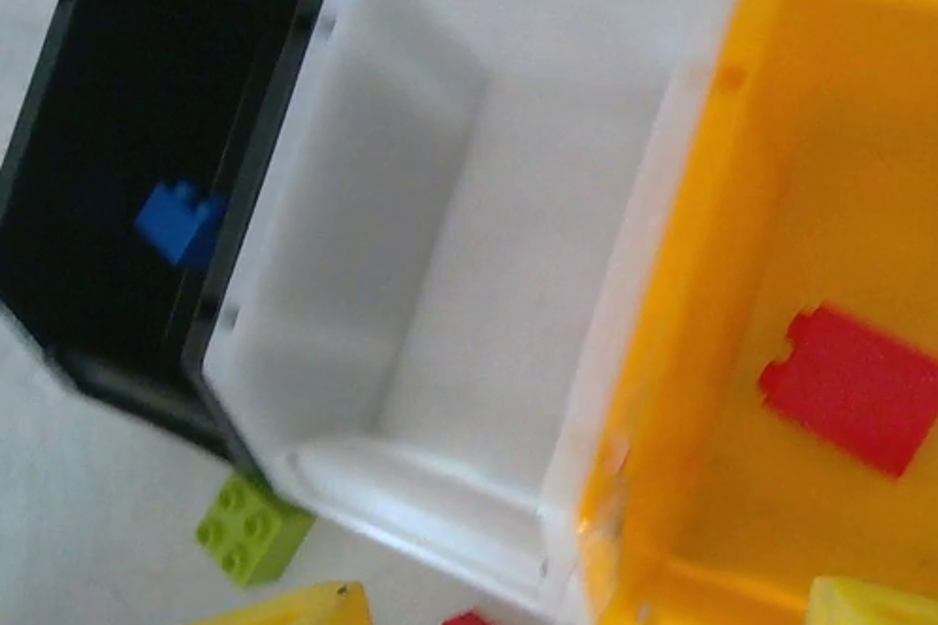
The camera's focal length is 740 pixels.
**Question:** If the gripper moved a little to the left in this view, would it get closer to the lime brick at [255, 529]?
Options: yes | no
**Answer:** yes

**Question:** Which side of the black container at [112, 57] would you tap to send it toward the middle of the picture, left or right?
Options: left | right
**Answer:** left

